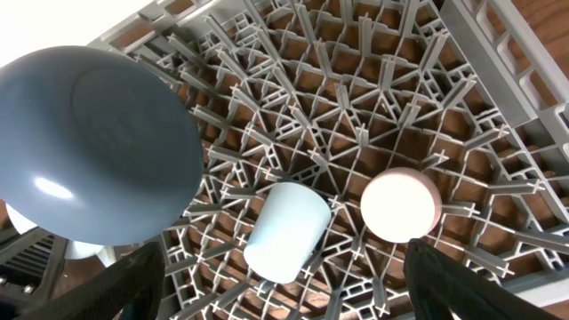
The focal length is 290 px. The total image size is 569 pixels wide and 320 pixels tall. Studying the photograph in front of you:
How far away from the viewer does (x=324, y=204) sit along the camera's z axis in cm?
31.3

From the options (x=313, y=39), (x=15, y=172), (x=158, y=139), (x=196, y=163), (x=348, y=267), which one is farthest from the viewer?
(x=313, y=39)

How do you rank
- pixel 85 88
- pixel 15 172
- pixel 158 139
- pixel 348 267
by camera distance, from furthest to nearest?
pixel 348 267 > pixel 158 139 > pixel 85 88 > pixel 15 172

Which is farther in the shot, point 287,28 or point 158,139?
point 287,28

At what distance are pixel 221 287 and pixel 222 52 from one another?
0.308m

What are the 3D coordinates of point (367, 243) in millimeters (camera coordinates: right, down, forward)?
(103, 102, 346)

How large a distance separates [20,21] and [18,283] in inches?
15.37

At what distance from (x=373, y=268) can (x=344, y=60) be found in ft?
0.875

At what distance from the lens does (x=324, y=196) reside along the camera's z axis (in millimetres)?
365

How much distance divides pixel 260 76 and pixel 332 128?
0.128 m

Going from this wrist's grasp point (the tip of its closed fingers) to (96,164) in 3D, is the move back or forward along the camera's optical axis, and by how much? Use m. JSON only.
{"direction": "forward", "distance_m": 0.122}

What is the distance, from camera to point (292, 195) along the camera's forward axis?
305 millimetres

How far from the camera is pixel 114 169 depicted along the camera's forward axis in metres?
0.225

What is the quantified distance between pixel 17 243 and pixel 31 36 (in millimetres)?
377

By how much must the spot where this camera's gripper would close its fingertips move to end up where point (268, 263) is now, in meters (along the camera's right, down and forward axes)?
(-0.012, 0.067, 0.186)

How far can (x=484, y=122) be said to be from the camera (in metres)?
0.322

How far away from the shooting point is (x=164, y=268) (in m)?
0.085

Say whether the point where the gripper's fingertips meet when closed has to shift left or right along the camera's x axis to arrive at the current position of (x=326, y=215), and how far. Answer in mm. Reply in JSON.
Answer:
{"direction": "right", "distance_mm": 49}

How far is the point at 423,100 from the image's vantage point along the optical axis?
340mm

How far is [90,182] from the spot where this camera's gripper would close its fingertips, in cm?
18.4

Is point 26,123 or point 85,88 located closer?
point 26,123

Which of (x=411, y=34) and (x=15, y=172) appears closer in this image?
(x=15, y=172)

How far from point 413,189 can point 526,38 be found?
6.59 inches

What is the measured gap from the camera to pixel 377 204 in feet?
0.792

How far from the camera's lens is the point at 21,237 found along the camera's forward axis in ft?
0.806

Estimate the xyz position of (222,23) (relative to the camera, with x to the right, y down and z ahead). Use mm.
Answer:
(-88, -202, 431)

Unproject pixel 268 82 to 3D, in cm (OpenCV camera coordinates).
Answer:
(-1.8, -10.5, 39.7)
